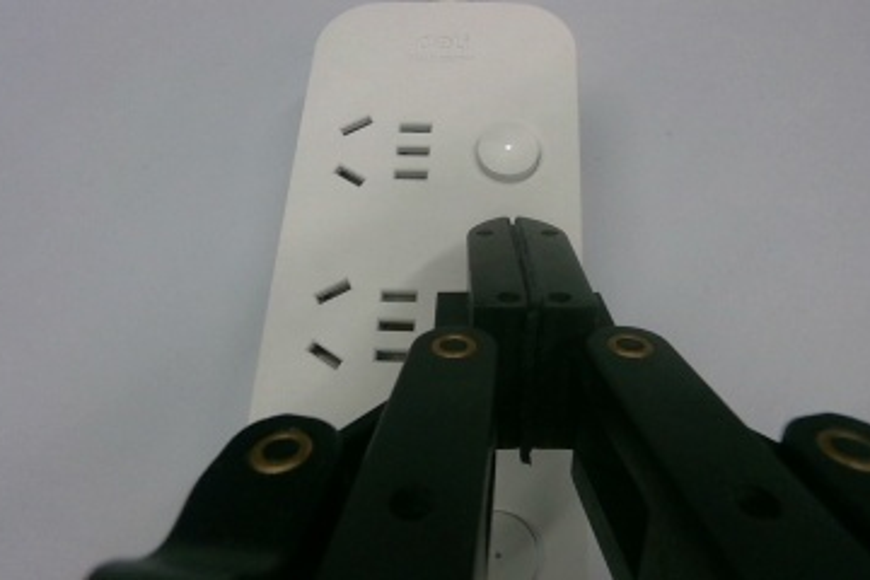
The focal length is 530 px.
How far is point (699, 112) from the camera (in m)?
0.165
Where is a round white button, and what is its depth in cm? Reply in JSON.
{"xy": [506, 153], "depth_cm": 12.4}
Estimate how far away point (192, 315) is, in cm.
14.8
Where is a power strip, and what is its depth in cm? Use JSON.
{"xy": [363, 218], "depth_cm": 12.2}
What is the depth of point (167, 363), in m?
0.143
